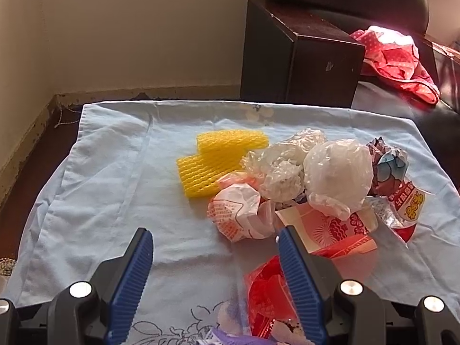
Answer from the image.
**If a horizontal line swept down the image from its top edge, which would it touch first, the crumpled white-and-orange wrapper or the red snack packet at (x=267, y=294)?
[A] the red snack packet
[B] the crumpled white-and-orange wrapper**
B

**Does `assert z(the crumpled white-and-orange wrapper) >= z(the red snack packet at (x=267, y=294))` pass, with z the distance along the camera's optical axis?
[A] no
[B] yes**
B

**In a depth visualization where nearer surfaces are drawn brighter, which would appear brighter, the crumpled white-and-orange wrapper or the red snack packet at (x=267, y=294)?
[A] the crumpled white-and-orange wrapper
[B] the red snack packet**
B

